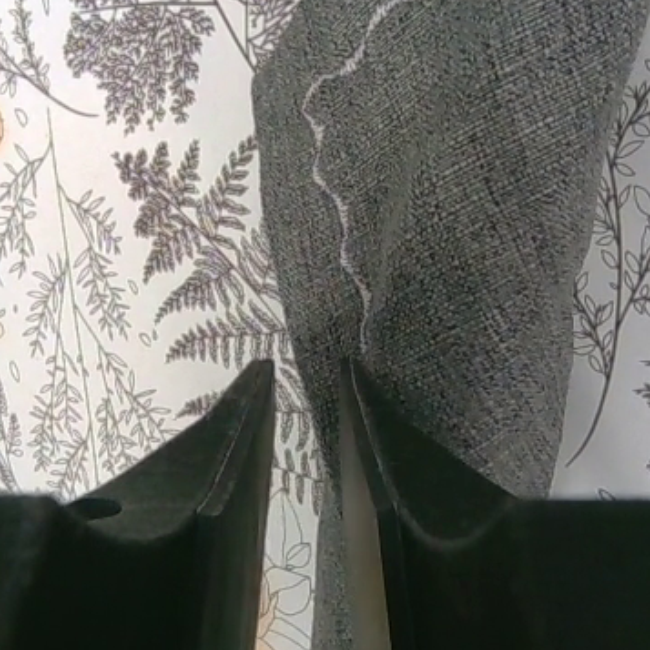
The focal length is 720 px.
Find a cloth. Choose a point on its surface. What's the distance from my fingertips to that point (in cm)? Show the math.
Where the fingertips would meet: pixel (305, 375), depth ≈ 14.9 cm
Cloth: pixel (439, 88), depth ≈ 13.1 cm
Ahead = object depth - fingertip depth = 13.1 - 14.9 = -1.8 cm
Right of the fingertips ≈ 2.5 cm
Down from the fingertips ≈ -5.5 cm
Total distance = sqrt(ahead^2 + right^2 + down^2) = sqrt((-1.8)^2 + 2.5^2 + (-5.5)^2) = 6.3 cm
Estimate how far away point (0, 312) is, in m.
0.261
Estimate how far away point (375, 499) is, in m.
0.079
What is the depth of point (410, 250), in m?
0.137
